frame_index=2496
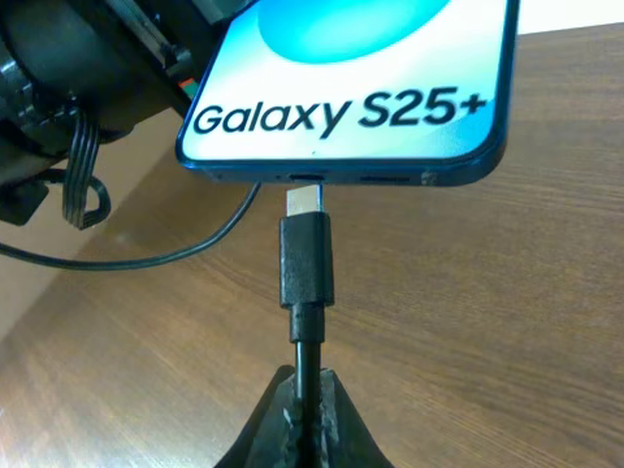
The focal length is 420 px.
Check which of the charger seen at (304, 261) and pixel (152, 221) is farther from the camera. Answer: Pixel (152, 221), it's more distant.
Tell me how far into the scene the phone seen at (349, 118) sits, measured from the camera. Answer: Depth: 0.085 meters.
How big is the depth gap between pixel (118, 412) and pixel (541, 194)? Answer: Looks like 0.079 meters.
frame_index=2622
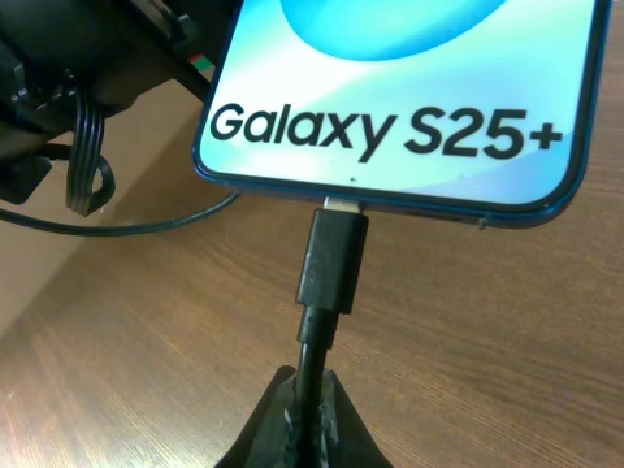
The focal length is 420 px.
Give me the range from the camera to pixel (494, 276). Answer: The depth is 0.322 meters.
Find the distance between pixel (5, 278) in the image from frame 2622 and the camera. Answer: Depth: 0.637 meters.
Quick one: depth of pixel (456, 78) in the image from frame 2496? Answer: Approximately 0.079 meters.
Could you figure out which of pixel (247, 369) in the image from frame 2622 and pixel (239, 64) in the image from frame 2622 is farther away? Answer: Pixel (247, 369) in the image from frame 2622 sits farther back.
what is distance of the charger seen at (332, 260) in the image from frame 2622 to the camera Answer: About 0.080 meters.
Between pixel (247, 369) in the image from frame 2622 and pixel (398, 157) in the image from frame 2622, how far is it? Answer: They're about 0.347 meters apart.
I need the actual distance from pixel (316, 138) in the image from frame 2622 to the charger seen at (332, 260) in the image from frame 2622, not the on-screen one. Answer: Just about 0.023 meters.
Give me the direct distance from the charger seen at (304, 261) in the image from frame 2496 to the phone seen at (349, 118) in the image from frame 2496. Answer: They're about 0.031 meters apart.
